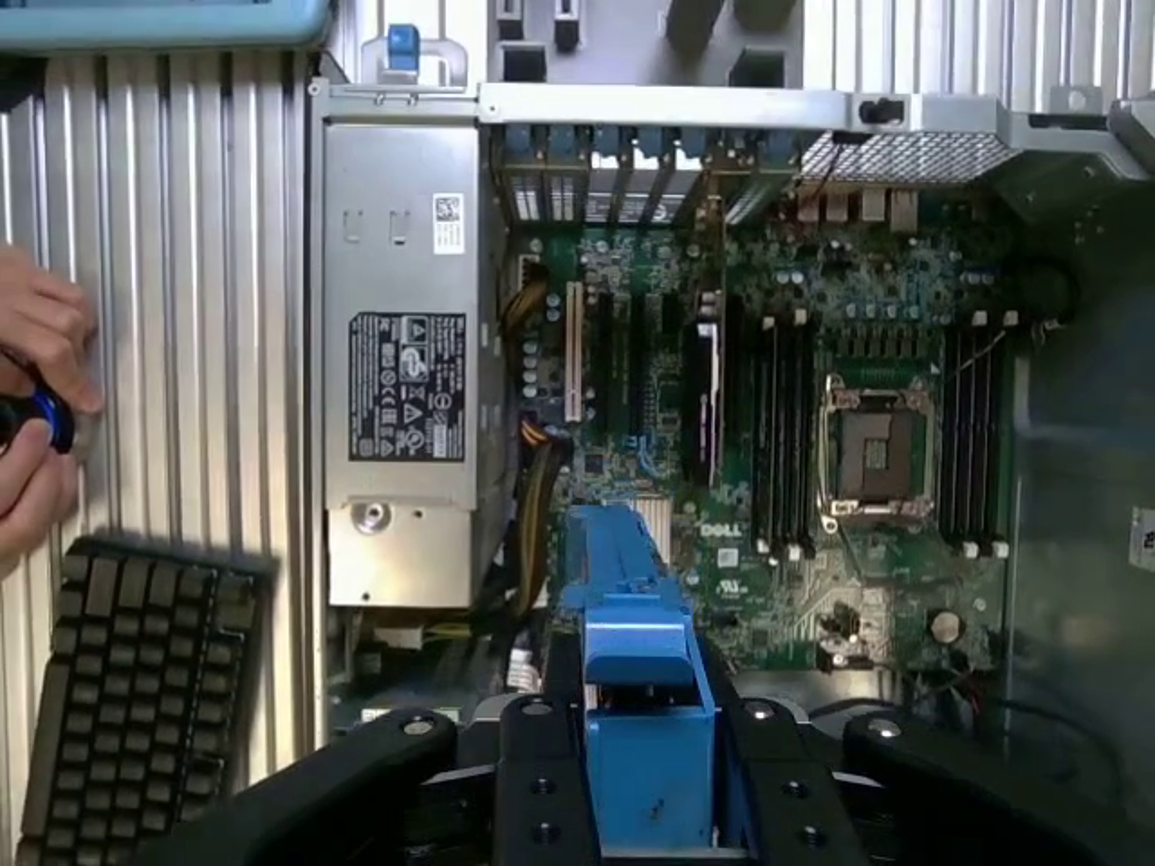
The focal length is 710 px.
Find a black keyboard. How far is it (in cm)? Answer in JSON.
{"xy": [154, 632], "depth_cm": 44.6}
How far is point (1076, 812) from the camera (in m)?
0.081
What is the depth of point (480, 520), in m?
0.331
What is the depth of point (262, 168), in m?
0.463
